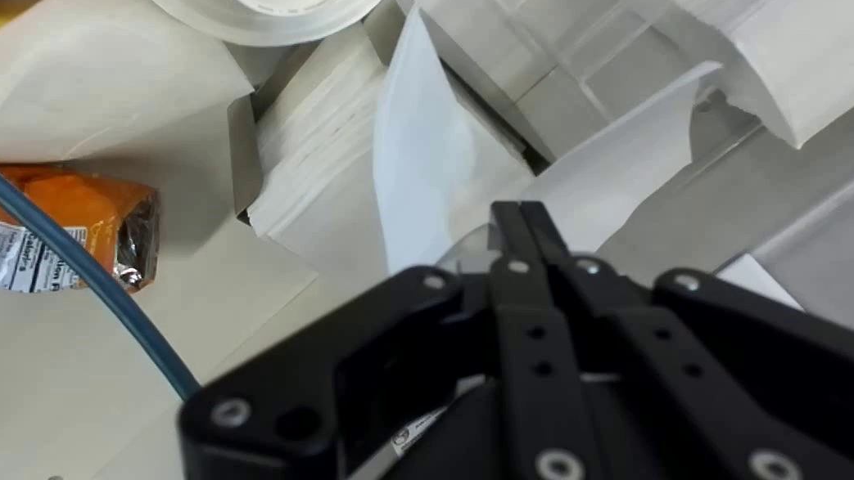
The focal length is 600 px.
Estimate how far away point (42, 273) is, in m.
0.35
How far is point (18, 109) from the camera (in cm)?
31.3
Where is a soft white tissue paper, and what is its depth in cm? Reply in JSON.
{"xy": [92, 69], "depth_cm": 30.5}
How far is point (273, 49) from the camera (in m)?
0.38
